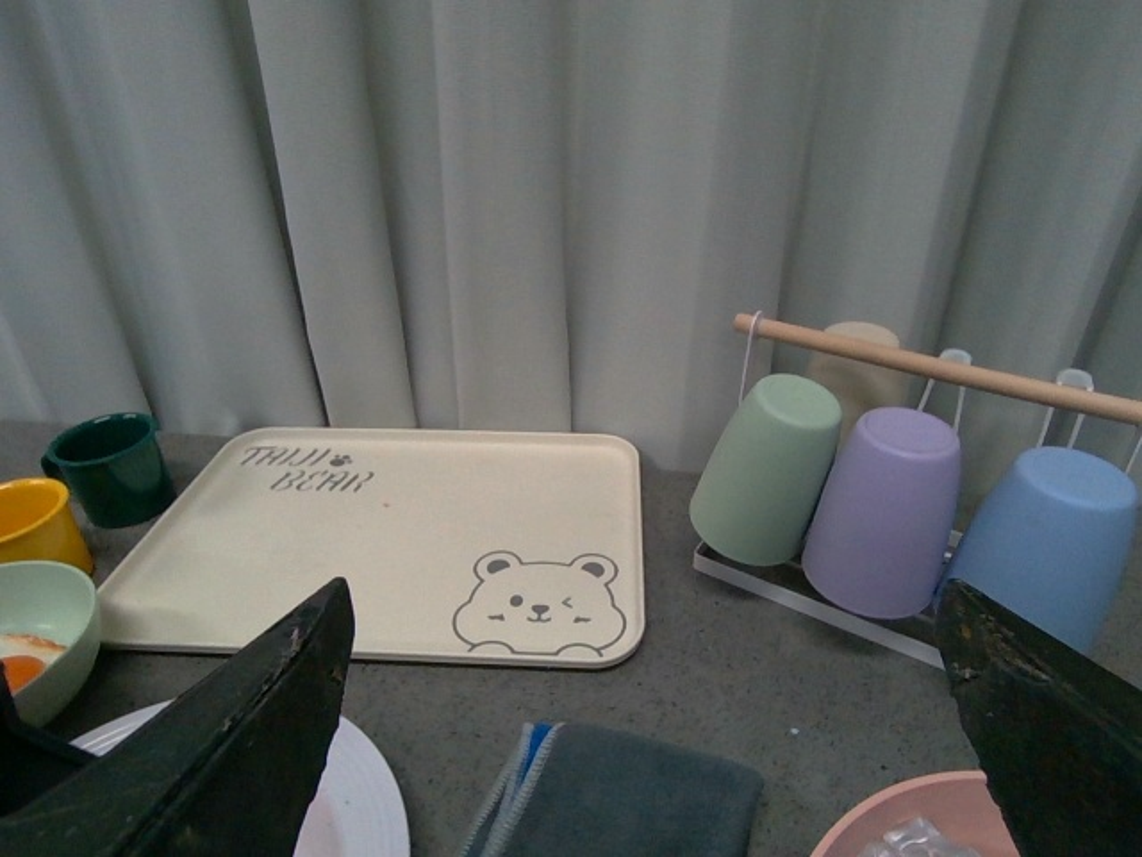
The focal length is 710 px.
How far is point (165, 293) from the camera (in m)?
0.622
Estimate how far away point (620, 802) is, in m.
0.352
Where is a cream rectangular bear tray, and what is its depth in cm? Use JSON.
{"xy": [482, 545], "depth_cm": 54.3}
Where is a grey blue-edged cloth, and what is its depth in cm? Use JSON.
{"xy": [580, 790], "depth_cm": 35.8}
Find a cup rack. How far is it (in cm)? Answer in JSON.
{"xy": [782, 584], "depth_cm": 48.7}
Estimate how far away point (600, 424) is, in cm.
65.4
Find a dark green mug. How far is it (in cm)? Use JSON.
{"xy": [109, 456], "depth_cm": 53.7}
